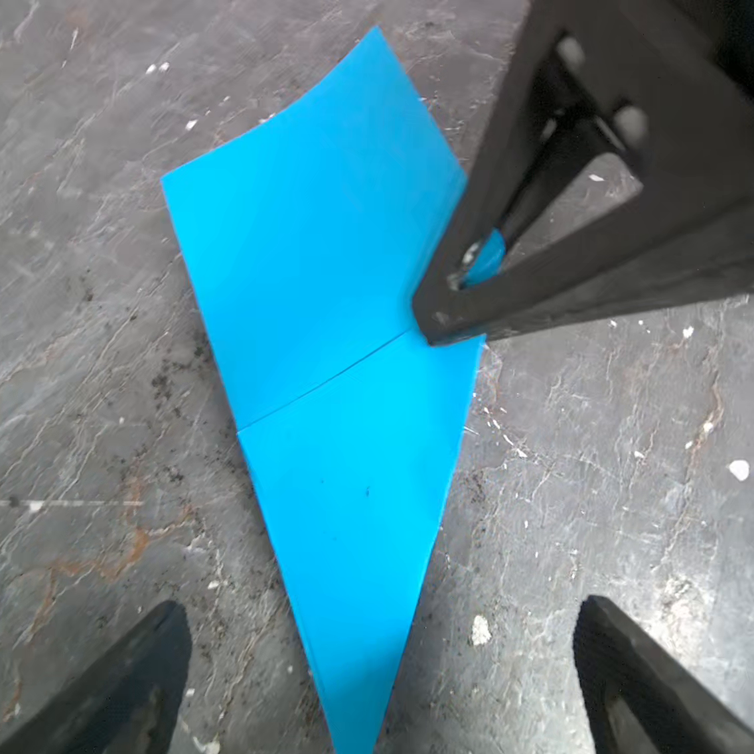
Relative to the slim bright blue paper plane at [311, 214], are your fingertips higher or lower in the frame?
lower

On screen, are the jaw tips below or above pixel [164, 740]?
above

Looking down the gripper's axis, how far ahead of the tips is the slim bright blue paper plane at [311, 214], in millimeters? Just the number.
99

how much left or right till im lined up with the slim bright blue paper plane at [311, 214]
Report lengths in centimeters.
left: 2.3

